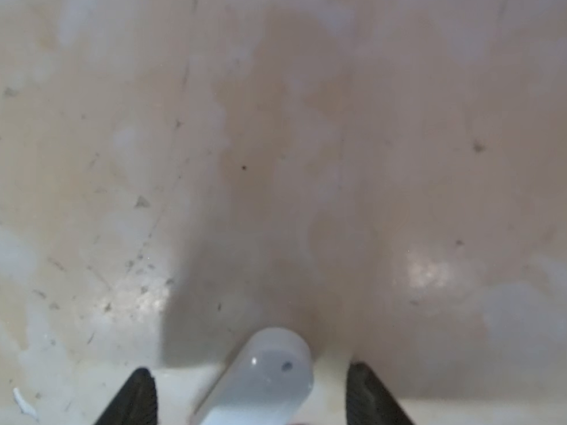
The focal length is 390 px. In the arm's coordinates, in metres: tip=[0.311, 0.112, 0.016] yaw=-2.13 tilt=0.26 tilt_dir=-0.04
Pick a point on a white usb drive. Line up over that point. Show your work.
White usb drive: at (263, 405)
Going straight down, the gripper lands at: (254, 375)
Gap right in the image ≈ 0.003 m
Gap up in the image ≈ -0.008 m
Image right, in the arm's axes = (cos(yaw), sin(yaw)) = (cos(-2.13), sin(-2.13)) = (-0.531, -0.848)
Image up, in the arm's axes = (-sin(yaw), cos(yaw)) = (0.848, -0.531)
Move = gap right × image right + gap up × image up = 0.003 × (-0.531, -0.848) + (-0.008) × (0.848, -0.531) = (-0.008, 0.002) m
Target = tip + move = (0.311, 0.112) + (-0.008, 0.002) = (0.303, 0.114) m
Distance to move = √((-0.008)² + 0.002²) = 0.008 m
Lined up to begin with (within 0.02 m)? 0.008 < 0.02, so yes
